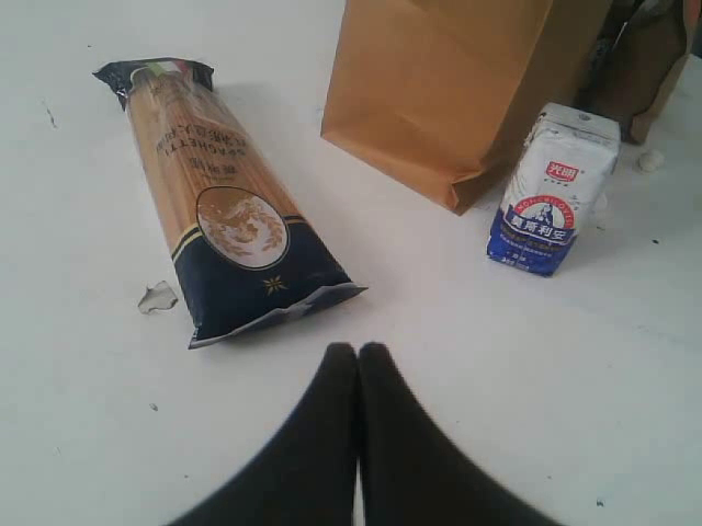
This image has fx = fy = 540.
Depth estimate for the spot at pixel 81,156, please. Give it in inches. Answer in a sentence.
Answer:
The depth of the spot at pixel 81,156 is 15.5 inches.
Depth estimate for the spot at pixel 135,401, please. Give it in inches. Answer in a sentence.
Answer:
The depth of the spot at pixel 135,401 is 10.2 inches.
Depth estimate for the spot at pixel 214,506, please. Give it in inches. Answer in a sentence.
Answer:
The depth of the spot at pixel 214,506 is 2.5 inches.
Depth estimate for the spot at pixel 573,310, please. Give it in inches. Answer in a sentence.
Answer:
The depth of the spot at pixel 573,310 is 13.6 inches.
Depth estimate for the spot at pixel 539,275, please. Give it in inches. Answer in a sentence.
Answer:
The depth of the spot at pixel 539,275 is 14.3 inches.
